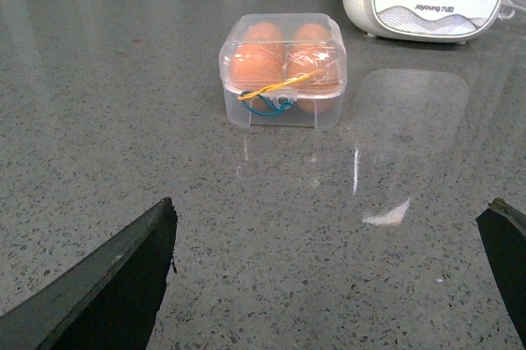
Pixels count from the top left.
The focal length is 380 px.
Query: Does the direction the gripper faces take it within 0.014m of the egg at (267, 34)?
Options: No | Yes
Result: No
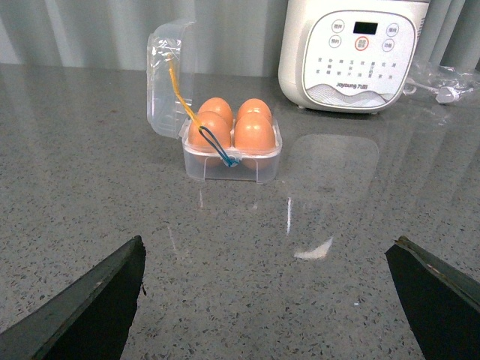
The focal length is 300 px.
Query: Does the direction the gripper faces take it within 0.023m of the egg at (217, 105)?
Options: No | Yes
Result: No
